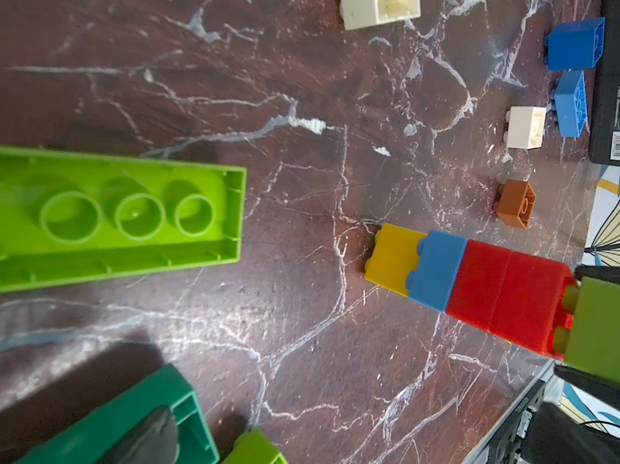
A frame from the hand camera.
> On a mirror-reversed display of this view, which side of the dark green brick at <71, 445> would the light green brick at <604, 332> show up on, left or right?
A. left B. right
A.
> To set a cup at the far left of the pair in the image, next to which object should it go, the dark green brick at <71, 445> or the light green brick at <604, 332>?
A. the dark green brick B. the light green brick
A.
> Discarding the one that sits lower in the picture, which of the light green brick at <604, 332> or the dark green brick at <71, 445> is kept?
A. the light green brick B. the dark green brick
A.
